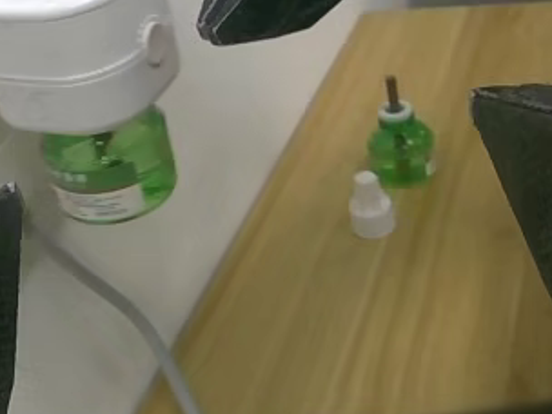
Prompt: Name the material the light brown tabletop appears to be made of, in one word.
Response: Wood

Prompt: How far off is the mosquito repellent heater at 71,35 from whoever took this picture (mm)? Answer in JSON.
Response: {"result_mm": 190}

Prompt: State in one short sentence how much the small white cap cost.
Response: I can't tell the cap's price from the photo.

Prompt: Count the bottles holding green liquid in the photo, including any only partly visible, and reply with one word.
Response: Two

